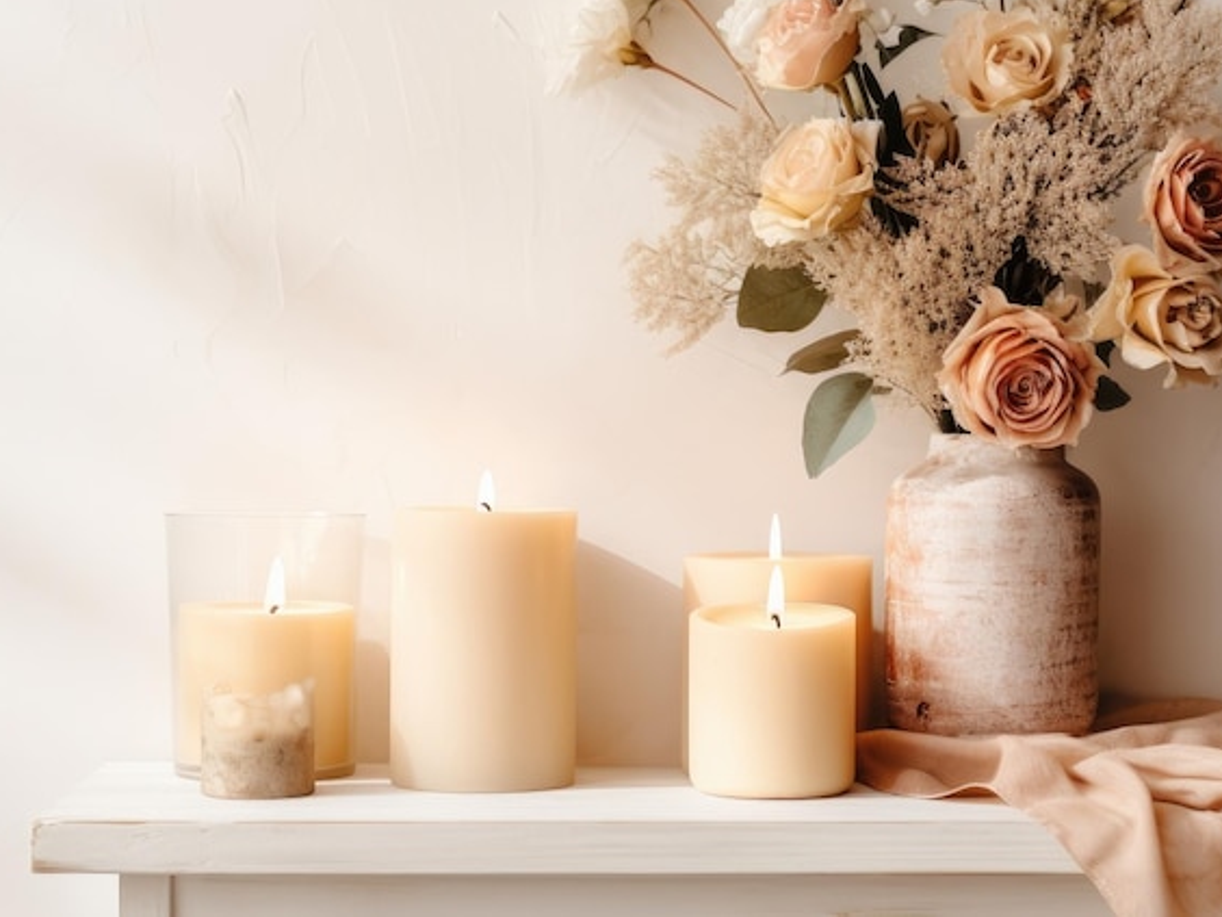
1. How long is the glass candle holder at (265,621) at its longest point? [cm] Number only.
11.6
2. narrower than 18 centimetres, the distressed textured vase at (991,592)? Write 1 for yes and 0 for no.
1
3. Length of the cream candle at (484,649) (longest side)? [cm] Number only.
12.8
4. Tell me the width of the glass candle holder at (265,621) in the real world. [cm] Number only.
7.9
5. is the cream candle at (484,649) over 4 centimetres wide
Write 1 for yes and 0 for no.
1
